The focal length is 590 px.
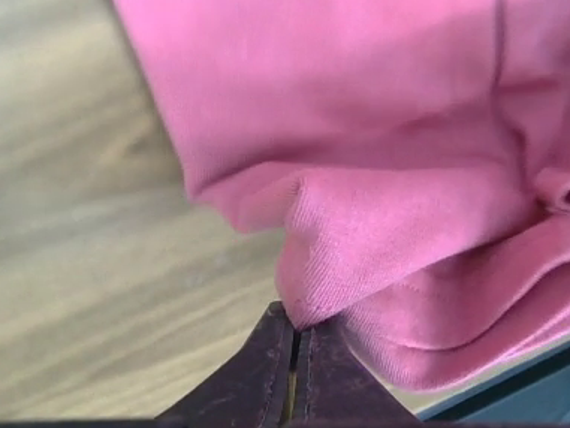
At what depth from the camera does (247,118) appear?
169mm

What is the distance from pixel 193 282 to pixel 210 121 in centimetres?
5.8

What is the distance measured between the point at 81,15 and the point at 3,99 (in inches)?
1.12

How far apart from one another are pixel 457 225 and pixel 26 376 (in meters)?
0.146

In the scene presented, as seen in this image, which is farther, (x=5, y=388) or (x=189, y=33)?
(x=5, y=388)

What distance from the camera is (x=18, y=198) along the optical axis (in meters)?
0.164

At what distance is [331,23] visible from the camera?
164 mm

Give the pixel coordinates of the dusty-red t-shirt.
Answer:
(440,180)

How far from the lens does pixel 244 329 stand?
0.709 ft

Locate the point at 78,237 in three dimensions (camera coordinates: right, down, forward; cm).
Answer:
(-6.0, 0.7, 17.6)

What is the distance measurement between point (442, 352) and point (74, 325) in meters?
0.116

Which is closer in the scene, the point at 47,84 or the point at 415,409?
the point at 47,84

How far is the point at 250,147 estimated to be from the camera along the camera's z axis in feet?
0.568

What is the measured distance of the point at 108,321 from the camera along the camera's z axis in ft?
0.638

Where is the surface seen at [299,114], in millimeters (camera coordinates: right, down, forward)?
(5, -29, 174)

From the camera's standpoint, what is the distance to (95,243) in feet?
0.586

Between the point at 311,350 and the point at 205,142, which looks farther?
the point at 205,142

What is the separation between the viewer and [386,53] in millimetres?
174
